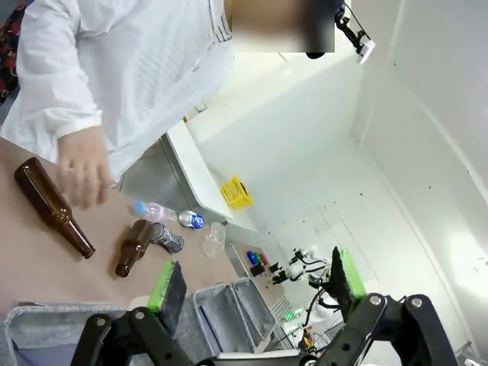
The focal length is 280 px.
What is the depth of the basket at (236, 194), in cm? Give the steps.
Actual size ≈ 26.8 cm
Edge pixels: (227, 182), (245, 207)
Size in the image = √((245 − 227)² + (207 − 182)²) = 31 px
Distance from the camera = focal length × actual size ÷ size in the image = 280 × 26.8 ÷ 31 = 242.1 cm
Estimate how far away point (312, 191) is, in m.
3.598
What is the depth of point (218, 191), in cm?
194.3
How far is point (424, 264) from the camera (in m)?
3.028
